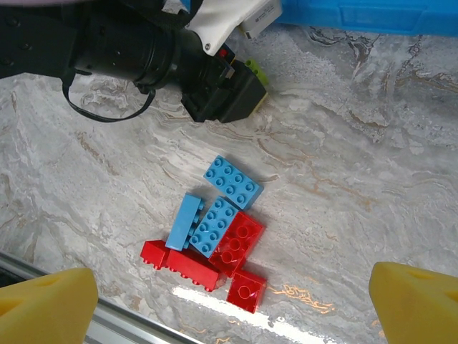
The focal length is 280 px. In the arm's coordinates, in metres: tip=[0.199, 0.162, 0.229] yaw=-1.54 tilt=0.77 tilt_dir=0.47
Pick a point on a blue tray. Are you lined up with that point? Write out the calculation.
Blue tray: at (401, 17)
Where the gripper would land if it went straight down: (313, 251)
Error right in the picture ≈ 0.102 m
Error up in the picture ≈ 0.207 m
Picture right, in the arm's axes = (cos(yaw), sin(yaw)) = (cos(-1.54), sin(-1.54)) = (0.031, -1.000)
Picture up, in the arm's axes = (-sin(yaw), cos(yaw)) = (1.000, 0.031)
Move = error right × picture right + error up × picture up = 0.102 × (0.031, -1.000) + 0.207 × (1.000, 0.031) = (0.210, -0.096) m
Target = tip + move = (0.199, 0.162) + (0.210, -0.096) = (0.409, 0.066) m
Distance to move = √(0.210² + (-0.096)²) = 0.231 m
Lined up (within 0.02 m)? 0.231 ≥ 0.02, so no
